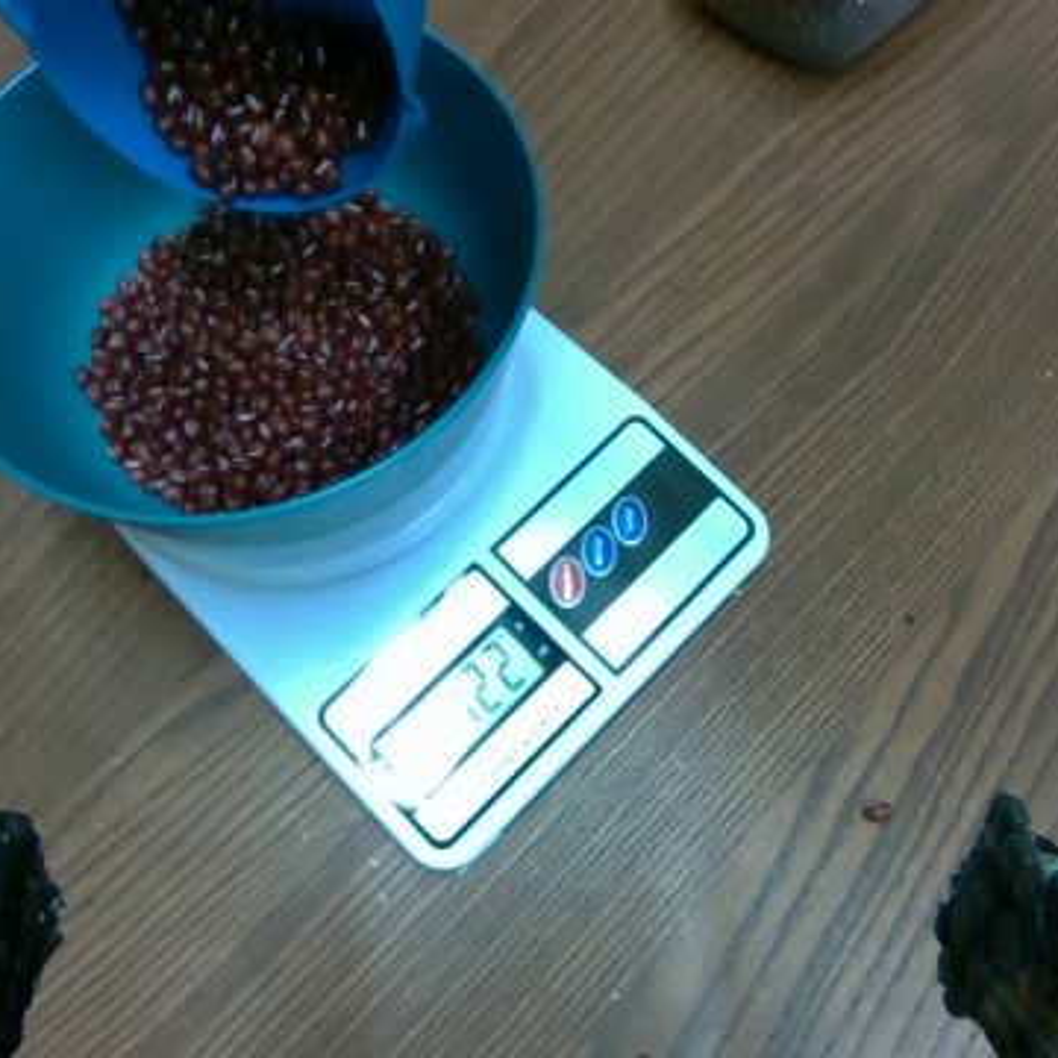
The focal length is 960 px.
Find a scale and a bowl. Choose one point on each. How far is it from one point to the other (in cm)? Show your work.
Scale: pixel (445, 633), depth ≈ 29.3 cm
Bowl: pixel (39, 210), depth ≈ 28.5 cm
Difference across the image ≈ 17.6 cm
Depth difference = 29.3 - 28.5 = 0.8 cm
Distance = sqrt(difference across the image^2 + depth difference^2) = sqrt(17.6^2 + 0.8^2) = 17.6 cm
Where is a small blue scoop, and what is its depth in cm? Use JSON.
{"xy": [107, 72], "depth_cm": 22.7}
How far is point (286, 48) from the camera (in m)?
0.237
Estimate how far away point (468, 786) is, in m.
0.280
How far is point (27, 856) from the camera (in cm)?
9.3
